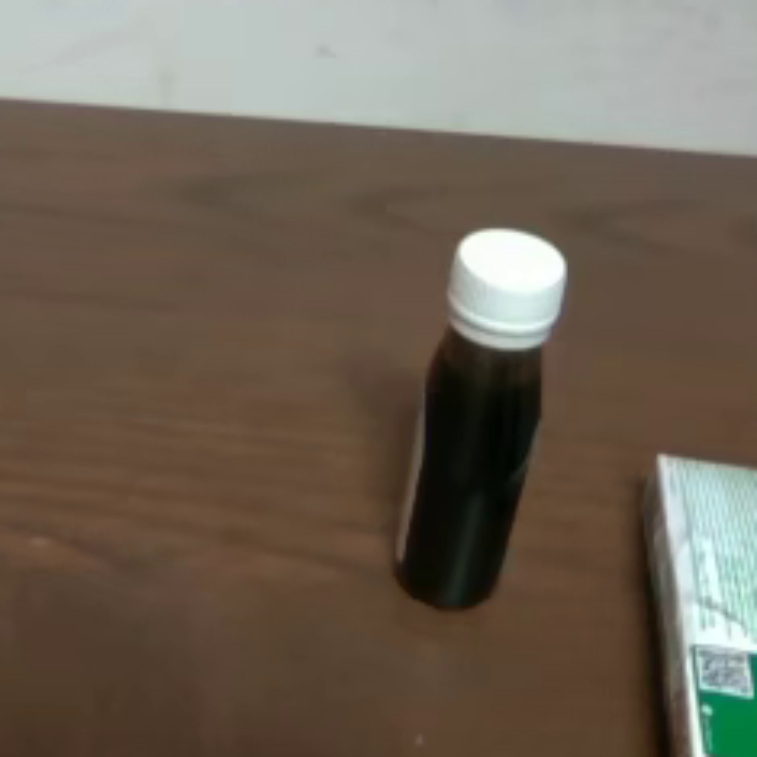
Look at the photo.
(1) the bottle at (481, 401), width
Use cm.
Solution: 3.1
